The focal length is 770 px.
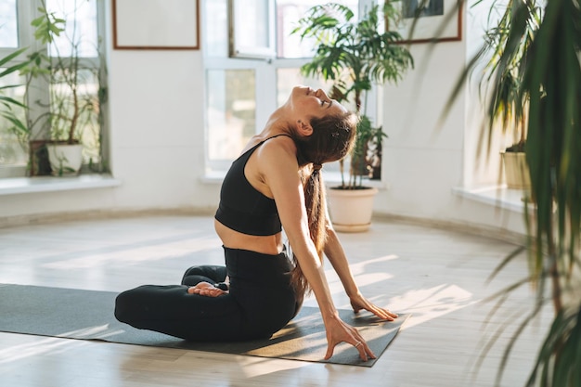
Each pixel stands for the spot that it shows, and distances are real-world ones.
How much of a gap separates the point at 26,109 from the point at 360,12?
2604 mm

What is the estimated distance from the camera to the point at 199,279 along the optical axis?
2973 mm

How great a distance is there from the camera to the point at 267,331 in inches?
107

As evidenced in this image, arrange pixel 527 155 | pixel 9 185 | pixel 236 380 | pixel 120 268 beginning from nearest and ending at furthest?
1. pixel 527 155
2. pixel 236 380
3. pixel 120 268
4. pixel 9 185

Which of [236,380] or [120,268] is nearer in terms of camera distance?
[236,380]

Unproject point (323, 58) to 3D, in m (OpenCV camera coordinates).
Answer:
(0.21, -0.84, 4.86)

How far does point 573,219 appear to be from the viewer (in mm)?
872

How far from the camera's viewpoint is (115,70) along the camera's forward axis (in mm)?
5684

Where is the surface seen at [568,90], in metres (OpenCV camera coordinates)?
(0.28, -0.10, 0.78)

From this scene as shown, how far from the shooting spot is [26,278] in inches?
148

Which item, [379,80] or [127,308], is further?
[379,80]

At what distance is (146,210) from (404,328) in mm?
3359

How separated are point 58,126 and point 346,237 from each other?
2.44 meters

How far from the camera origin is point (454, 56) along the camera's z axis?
512cm

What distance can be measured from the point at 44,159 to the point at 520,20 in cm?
542

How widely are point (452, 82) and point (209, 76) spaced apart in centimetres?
201

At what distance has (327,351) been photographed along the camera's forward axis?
8.21ft

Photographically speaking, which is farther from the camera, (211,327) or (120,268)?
(120,268)

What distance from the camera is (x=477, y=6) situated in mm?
5105

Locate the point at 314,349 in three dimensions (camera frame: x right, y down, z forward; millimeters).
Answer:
(81, 531, 2637)

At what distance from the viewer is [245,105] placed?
618cm

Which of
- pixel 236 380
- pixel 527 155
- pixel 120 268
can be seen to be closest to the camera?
pixel 527 155

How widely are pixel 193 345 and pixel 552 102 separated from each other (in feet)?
6.82
